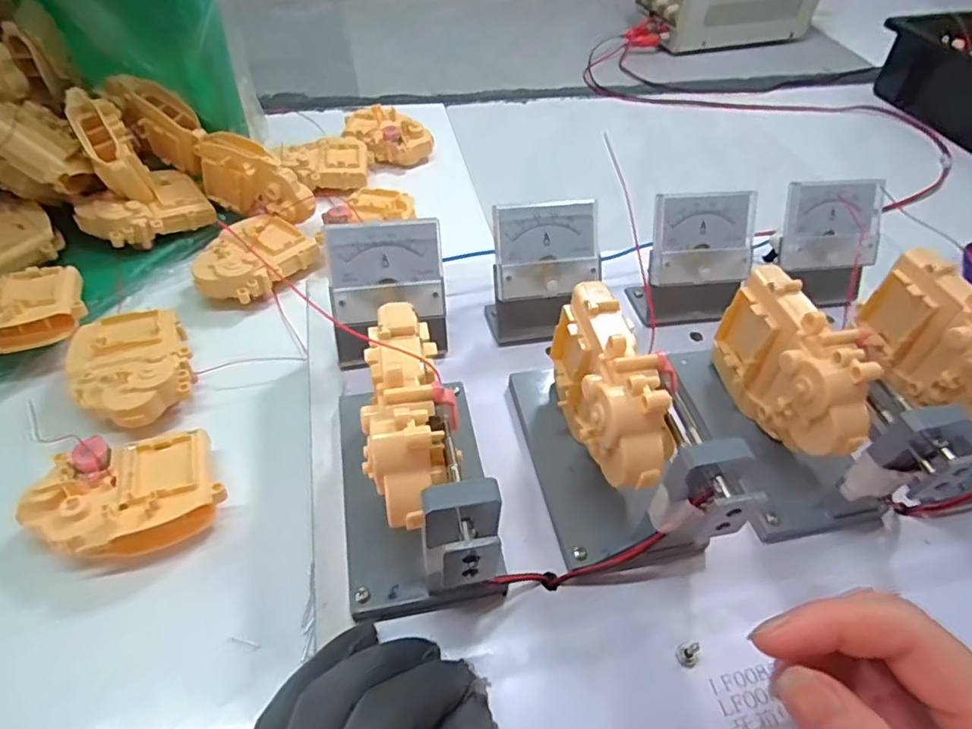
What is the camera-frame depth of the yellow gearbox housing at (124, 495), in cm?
33.9
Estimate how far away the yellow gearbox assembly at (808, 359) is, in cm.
29.9
